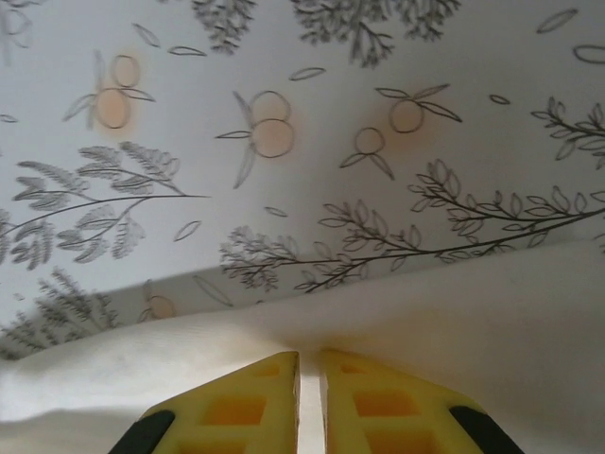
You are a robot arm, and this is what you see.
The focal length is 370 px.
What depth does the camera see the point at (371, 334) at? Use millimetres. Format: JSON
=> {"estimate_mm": 85}
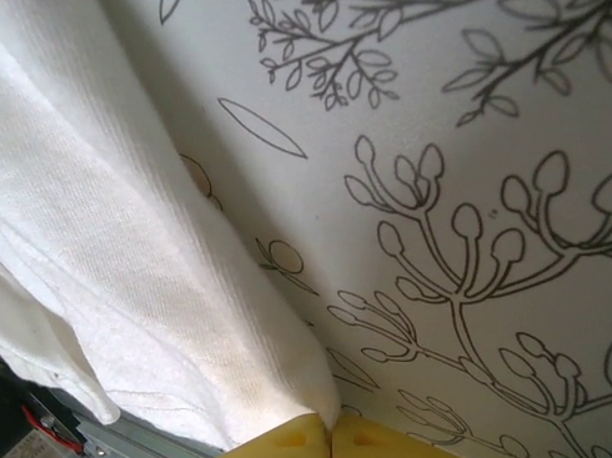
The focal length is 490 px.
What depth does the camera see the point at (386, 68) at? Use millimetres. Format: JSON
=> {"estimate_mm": 48}
